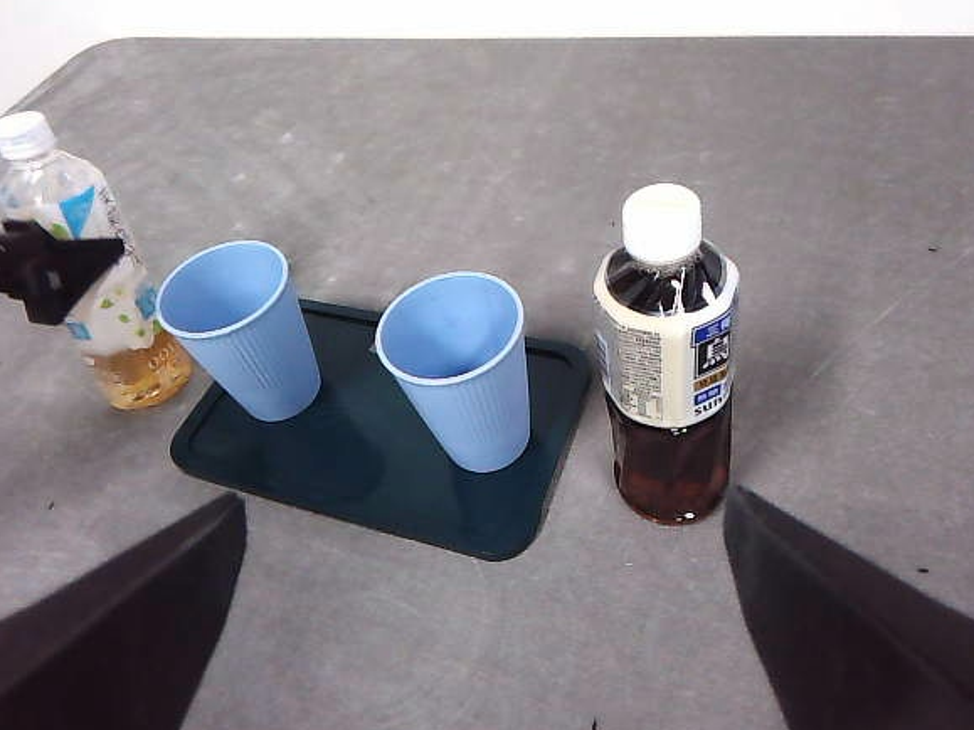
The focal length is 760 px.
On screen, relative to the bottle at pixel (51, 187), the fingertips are lower.
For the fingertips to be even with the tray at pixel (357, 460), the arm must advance 32.8 cm.
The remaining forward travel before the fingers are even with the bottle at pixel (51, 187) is 35.0 cm.
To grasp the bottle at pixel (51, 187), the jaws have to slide left.
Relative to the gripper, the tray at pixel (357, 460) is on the left.
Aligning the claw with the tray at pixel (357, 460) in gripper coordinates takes 8.3 cm to the left and 18.5 cm down.
